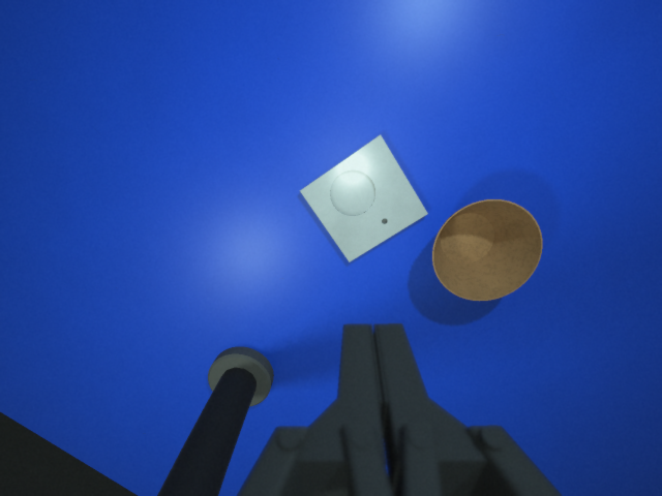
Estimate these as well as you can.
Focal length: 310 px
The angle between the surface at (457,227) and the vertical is 90 degrees.
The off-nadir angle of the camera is 17 degrees.
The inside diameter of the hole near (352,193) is 53 mm.
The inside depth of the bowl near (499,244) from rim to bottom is 54 mm.
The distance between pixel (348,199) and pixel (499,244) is 186 mm.
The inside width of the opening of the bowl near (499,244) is 108 mm.
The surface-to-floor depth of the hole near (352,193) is 3 mm.
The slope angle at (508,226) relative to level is 66 degrees.
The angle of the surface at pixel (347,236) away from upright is 90 degrees.
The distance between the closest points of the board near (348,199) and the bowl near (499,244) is 22 mm.
